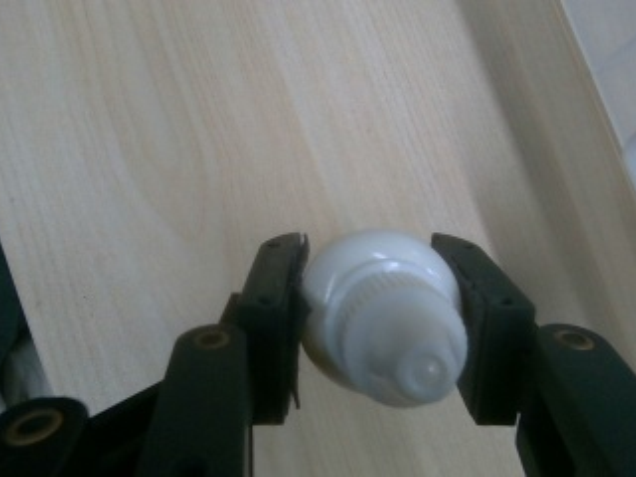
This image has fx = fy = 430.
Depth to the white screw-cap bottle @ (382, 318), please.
0.072 m
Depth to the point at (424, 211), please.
0.149 m
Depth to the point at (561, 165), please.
0.150 m
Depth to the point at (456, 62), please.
0.151 m
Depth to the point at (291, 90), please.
0.149 m
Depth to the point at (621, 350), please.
0.149 m
